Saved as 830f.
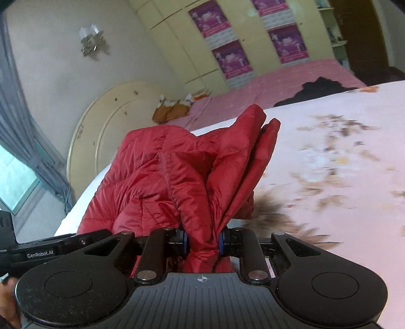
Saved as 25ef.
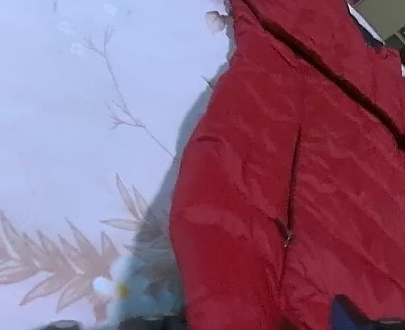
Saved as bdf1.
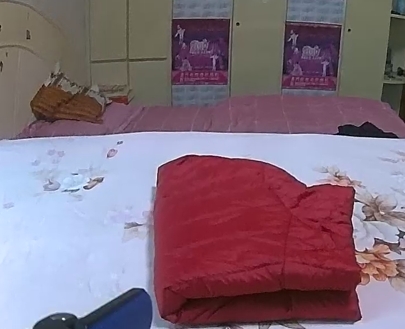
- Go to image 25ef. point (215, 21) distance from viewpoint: 0.3 m.
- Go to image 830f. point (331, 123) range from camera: 0.4 m.
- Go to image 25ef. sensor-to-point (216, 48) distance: 0.3 m.
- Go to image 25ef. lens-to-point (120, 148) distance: 0.2 m.
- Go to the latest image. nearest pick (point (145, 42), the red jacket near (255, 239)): The red jacket near (255, 239).
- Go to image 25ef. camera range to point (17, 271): 0.1 m.
